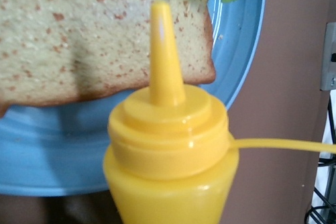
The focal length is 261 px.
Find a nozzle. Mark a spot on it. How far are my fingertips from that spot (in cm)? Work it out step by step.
Where the fingertips would meet: pixel (185, 216), depth ≈ 16.4 cm
Nozzle: pixel (166, 54), depth ≈ 6.9 cm
Ahead = object depth - fingertip depth = 6.9 - 16.4 = -9.5 cm
Right of the fingertips ≈ 0.1 cm
Down from the fingertips ≈ -7.8 cm
Distance = √(ahead² + right² + down²) = √((-9.5)² + 0.1² + (-7.8)²) = 12.3 cm
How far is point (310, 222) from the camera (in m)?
0.41
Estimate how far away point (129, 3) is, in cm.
11.2
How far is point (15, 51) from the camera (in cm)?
8.9
